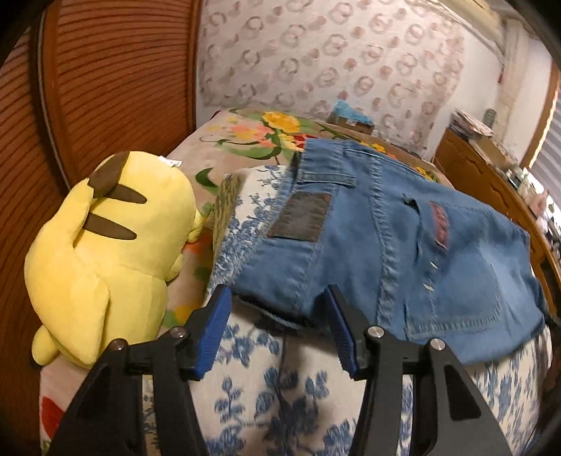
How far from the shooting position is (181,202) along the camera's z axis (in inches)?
13.77

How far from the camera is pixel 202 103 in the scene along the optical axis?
1.675m

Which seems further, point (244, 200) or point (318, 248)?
point (244, 200)

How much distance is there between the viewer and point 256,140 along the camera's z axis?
2.733 ft

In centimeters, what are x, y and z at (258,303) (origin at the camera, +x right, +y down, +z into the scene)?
(-1.3, 4.5, 12.5)

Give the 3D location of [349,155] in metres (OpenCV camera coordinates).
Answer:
(0.076, -0.081, 0.225)

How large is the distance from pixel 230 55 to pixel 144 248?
5.919 feet

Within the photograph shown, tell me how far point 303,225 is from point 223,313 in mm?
91

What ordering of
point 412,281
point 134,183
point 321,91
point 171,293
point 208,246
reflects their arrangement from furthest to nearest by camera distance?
point 321,91 → point 208,246 → point 171,293 → point 134,183 → point 412,281

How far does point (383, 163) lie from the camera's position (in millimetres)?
216

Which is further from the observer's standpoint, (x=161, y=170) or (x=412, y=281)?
(x=161, y=170)

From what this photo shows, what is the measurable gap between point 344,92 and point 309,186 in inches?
70.47

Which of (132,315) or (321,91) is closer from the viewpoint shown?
(132,315)

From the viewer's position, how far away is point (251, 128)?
2.946 ft

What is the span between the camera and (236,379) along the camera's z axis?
0.341 feet

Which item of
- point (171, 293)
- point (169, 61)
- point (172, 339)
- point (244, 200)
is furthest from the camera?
point (169, 61)

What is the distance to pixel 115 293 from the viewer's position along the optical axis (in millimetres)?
219

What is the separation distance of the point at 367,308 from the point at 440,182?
1.317 meters

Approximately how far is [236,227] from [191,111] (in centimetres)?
95.3

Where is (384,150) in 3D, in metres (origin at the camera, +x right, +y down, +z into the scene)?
(0.595, -0.444, 1.091)

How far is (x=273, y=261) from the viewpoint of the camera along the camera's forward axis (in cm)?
13.6

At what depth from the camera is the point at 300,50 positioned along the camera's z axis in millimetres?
1294

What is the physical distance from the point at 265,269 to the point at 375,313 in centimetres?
7.2
